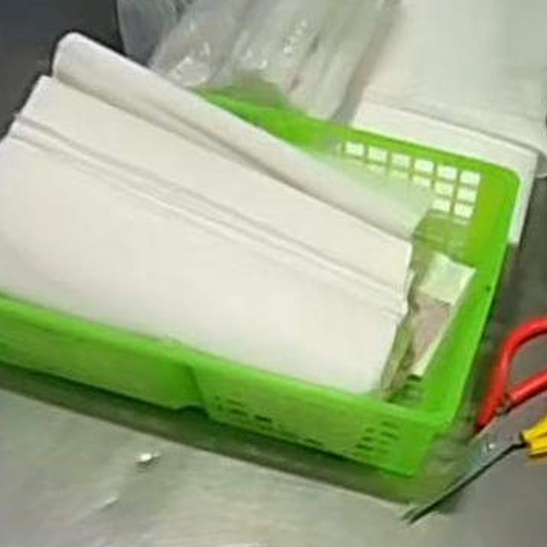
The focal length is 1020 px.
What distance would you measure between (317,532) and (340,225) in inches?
8.10

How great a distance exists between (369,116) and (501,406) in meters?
0.270

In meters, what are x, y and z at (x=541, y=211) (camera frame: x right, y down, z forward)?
(0.210, -0.049, 0.788)

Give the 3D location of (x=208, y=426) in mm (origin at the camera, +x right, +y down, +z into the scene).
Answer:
(-44, 104, 697)

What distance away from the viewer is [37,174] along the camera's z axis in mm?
649

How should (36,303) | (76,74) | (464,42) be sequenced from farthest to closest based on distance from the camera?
(464,42), (76,74), (36,303)

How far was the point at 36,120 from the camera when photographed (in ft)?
2.206

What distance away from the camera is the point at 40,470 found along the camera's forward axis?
0.688m

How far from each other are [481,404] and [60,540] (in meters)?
0.292

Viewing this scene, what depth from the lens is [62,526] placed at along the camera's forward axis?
0.662 metres

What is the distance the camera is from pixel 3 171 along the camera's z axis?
2.124 feet

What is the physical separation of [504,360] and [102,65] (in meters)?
0.343

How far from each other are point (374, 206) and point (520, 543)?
24.7cm

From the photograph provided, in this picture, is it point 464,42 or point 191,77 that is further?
point 464,42

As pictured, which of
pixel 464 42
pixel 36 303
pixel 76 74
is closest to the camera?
pixel 36 303

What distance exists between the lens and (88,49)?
28.65 inches

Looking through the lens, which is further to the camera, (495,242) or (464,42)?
(464,42)

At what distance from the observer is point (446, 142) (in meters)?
0.804

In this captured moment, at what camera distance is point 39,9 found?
100.0 cm

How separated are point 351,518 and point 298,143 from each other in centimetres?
26.2

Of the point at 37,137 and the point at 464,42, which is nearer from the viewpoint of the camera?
the point at 37,137

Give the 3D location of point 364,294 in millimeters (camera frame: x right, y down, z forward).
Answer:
(59, 13, 658)

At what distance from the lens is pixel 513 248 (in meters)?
0.765
